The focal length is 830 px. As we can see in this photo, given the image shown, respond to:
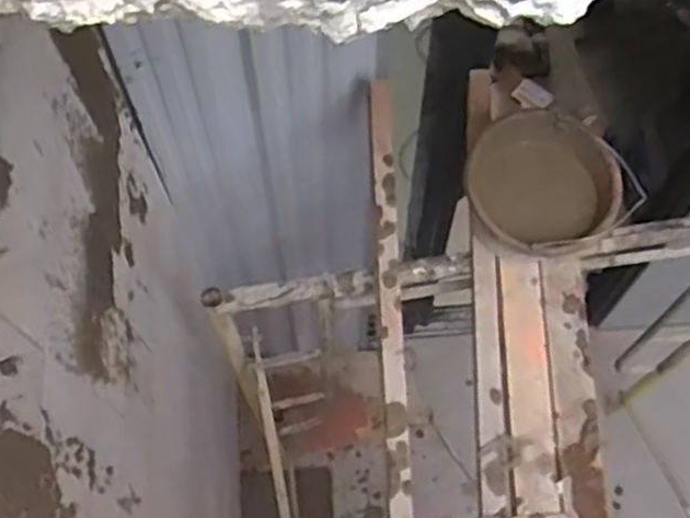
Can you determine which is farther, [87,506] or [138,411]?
[138,411]

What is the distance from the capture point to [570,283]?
1433 millimetres

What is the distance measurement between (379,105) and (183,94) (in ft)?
1.391

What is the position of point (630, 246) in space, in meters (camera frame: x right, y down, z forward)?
(0.531, -0.021, 1.537)

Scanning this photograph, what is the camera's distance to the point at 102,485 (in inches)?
50.57

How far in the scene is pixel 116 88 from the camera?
163.0 cm

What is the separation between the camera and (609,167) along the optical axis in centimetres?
136.2

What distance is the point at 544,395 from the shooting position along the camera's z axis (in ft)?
4.431

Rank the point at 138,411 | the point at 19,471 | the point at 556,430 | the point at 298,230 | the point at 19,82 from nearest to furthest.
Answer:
the point at 19,471, the point at 19,82, the point at 556,430, the point at 138,411, the point at 298,230

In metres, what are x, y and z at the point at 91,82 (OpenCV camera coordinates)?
(-0.421, -0.291, 1.434)

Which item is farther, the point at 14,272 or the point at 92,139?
the point at 92,139

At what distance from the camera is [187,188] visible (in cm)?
205.7

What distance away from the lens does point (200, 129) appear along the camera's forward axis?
185.6 centimetres

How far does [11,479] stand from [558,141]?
3.151ft

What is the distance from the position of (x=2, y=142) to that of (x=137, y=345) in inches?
26.50

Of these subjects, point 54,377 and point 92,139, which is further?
point 92,139

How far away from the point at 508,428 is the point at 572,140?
0.489m

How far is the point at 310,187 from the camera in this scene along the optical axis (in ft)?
6.947

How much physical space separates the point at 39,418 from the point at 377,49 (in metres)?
0.943

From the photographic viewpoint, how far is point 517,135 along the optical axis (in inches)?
54.58

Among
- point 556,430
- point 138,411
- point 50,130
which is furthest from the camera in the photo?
point 138,411

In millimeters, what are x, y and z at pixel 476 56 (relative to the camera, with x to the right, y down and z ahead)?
(309, -466, 1971)
